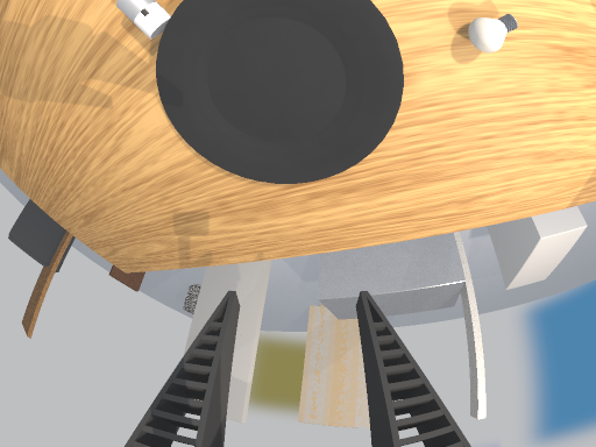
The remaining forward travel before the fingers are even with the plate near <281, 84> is 5.9 inches.
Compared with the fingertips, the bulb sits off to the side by 5.5 inches to the right.
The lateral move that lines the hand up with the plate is 0.6 inches to the left.
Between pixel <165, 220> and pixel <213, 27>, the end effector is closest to pixel <213, 27>.
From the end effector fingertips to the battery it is 9.3 inches.
